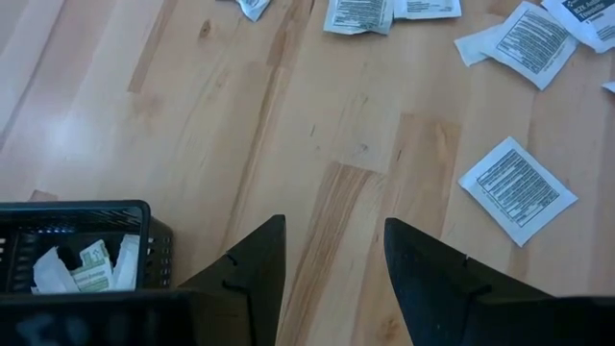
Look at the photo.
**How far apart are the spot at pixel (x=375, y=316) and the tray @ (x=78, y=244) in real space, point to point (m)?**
roughly 0.217 m

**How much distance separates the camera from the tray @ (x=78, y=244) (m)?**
roughly 0.226 m

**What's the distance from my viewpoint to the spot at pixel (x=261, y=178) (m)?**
roughly 0.226 m

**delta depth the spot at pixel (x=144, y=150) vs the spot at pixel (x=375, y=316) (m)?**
roughly 0.042 m

